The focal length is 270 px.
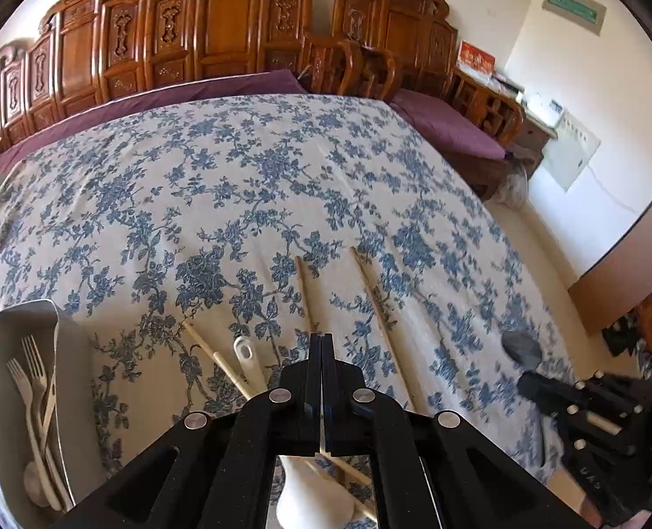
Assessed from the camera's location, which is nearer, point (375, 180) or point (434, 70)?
point (375, 180)

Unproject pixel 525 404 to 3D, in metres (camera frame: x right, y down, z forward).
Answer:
(0.221, 0.150, 0.206)

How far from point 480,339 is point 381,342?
118mm

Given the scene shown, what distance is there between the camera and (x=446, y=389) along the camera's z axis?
0.684 feet

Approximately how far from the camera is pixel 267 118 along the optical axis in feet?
1.41

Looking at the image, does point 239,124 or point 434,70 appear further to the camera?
point 434,70

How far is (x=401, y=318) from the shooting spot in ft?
0.80

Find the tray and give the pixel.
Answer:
[23, 314]

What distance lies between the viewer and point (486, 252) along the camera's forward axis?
1.075 feet

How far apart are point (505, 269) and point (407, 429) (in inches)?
13.52

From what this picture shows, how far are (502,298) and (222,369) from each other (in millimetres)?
320

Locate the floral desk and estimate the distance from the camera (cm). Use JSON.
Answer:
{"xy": [234, 174], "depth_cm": 32.3}

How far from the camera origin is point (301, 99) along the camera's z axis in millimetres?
513

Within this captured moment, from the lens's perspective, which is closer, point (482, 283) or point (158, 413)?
point (158, 413)

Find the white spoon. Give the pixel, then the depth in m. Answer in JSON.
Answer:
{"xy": [247, 358], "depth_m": 0.196}

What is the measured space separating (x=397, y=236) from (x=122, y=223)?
1.062 feet

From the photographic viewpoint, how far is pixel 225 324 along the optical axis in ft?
0.69

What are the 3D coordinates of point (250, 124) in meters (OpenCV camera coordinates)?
(-0.127, -0.242, 0.408)

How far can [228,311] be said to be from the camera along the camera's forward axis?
21.8 centimetres

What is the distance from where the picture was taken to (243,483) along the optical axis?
43 millimetres
